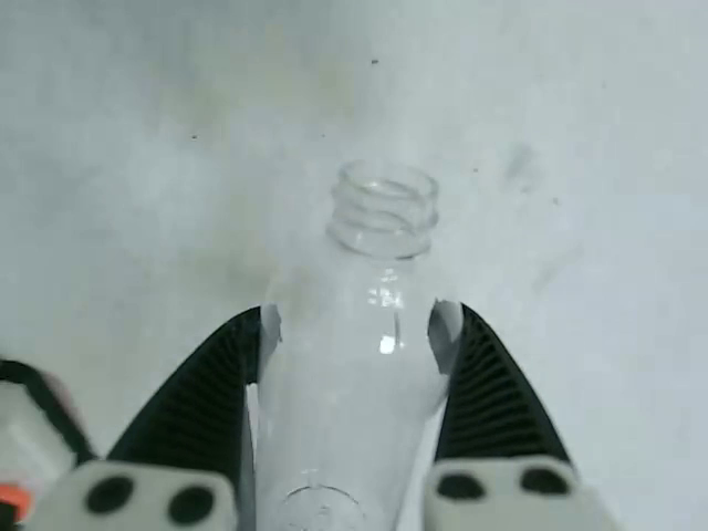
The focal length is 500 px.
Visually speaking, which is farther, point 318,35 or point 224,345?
point 318,35

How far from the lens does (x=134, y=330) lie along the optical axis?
216 millimetres

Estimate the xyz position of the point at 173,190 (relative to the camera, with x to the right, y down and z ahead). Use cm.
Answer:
(-7.3, -2.8, 18.9)

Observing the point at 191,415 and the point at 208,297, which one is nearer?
the point at 191,415

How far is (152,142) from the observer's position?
0.18 meters

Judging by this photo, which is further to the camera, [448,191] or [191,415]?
[448,191]

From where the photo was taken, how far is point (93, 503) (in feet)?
0.23

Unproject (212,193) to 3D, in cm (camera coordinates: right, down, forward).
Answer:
(-5.8, -2.7, 18.8)

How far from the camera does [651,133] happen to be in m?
0.17

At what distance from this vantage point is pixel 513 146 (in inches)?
6.71

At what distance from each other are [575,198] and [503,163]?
0.03m

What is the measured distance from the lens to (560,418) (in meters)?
0.21

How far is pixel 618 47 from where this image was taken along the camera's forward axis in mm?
156

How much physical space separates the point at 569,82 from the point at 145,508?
162 mm

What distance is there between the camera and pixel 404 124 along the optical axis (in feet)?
0.56

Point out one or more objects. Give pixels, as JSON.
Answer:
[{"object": "clear bottle", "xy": [382, 216]}]

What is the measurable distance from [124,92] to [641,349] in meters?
0.21

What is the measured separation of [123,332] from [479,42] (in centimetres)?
18.2
